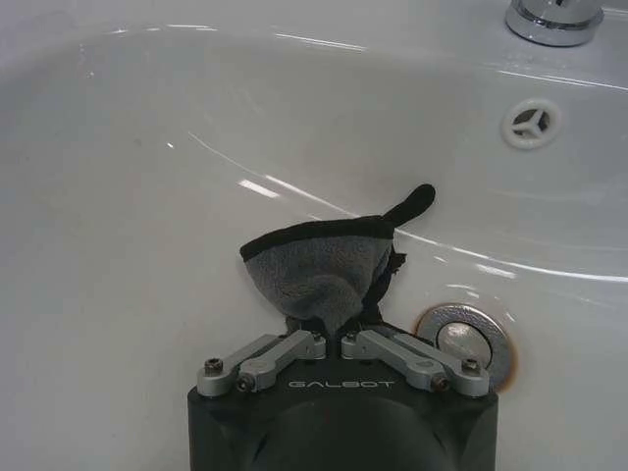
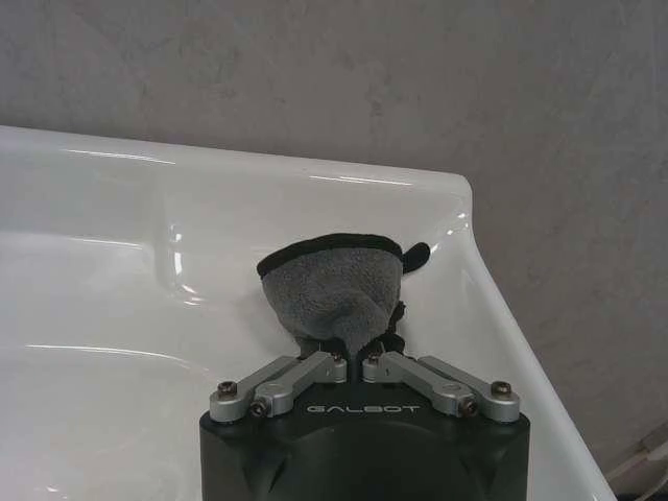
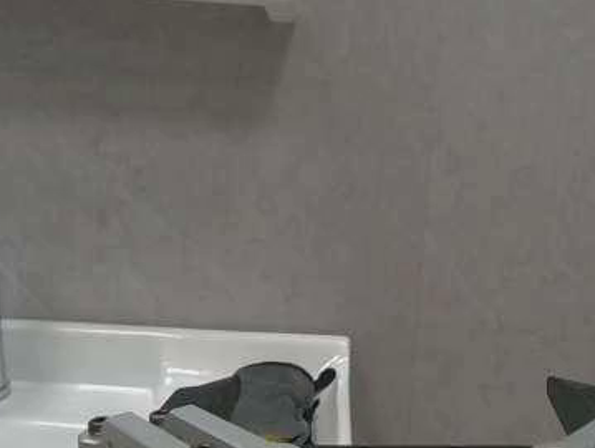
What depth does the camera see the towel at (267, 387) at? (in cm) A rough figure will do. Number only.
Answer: 66
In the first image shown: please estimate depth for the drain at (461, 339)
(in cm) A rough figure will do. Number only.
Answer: 23
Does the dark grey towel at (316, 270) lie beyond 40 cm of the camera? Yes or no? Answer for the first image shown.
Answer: no
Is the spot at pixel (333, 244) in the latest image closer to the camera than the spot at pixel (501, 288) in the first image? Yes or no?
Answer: no
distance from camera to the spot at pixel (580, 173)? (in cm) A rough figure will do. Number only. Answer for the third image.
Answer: 75
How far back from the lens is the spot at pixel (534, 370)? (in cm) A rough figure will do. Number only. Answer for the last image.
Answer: 79
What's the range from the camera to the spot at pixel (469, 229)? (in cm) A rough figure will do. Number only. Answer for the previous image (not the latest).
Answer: 29
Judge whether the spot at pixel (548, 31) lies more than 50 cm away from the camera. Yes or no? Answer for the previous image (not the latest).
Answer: no
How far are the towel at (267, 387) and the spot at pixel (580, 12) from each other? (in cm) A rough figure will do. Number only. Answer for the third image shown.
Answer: 55
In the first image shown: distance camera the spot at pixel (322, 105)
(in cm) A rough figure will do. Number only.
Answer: 24
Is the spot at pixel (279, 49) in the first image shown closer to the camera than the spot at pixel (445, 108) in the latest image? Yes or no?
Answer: yes
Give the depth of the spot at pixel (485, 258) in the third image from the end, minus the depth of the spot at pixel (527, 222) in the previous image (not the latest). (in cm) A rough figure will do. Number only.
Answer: -13
